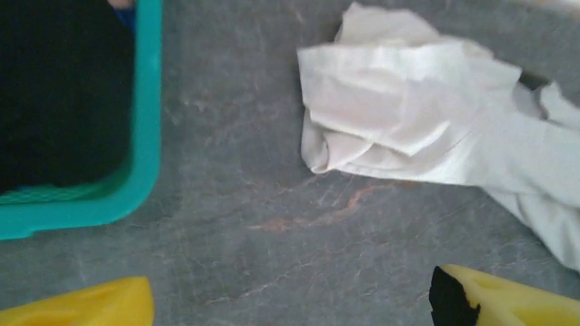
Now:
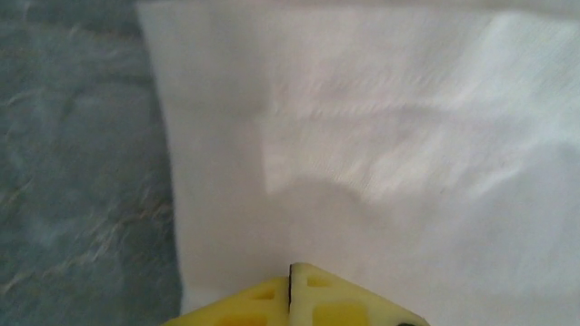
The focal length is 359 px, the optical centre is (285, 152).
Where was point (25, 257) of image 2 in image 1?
[255, 114]
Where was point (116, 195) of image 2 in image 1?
[281, 100]
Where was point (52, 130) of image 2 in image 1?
[266, 80]
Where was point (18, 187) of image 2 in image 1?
[256, 94]
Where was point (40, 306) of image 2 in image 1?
[257, 129]
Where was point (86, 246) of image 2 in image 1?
[272, 113]
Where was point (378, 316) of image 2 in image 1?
on the gripper
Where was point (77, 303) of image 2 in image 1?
[268, 131]
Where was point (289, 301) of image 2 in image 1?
on the gripper
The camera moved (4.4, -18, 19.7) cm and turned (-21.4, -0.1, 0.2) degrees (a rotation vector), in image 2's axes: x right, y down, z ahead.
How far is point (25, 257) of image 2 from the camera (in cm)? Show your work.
Same point in image 1: (255, 114)
Lens distortion: small
Without the rotation = (255, 114) rotated by (21.4, 0.1, -0.2) degrees = (252, -34)
Disparity in y = -34 − 257 = -291 px
Pixels from centre = -34 − 152 = -186 px
Depth = (focal length × move down − pixels from centre × move ahead) ÷ disparity = (359 × (-18) − (-186) × 19.7) ÷ (-291) = (-6462 − (-3664.2)) ÷ (-291) = -2797.8 ÷ (-291) = 9.6 cm
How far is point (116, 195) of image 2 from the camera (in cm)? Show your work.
Same point in image 1: (281, 100)
Lens distortion: small
Without the rotation = (281, 100) rotated by (21.4, 0.1, -0.2) degrees = (281, -52)
Disparity in y = -52 − 195 = -247 px
Pixels from centre = -52 − 152 = -204 px
Depth = (focal length × move down − pixels from centre × move ahead) ÷ disparity = (359 × (-18) − (-204) × 19.7) ÷ (-247) = (-6462 − (-4018.8)) ÷ (-247) = -2443.2 ÷ (-247) = 9.9 cm
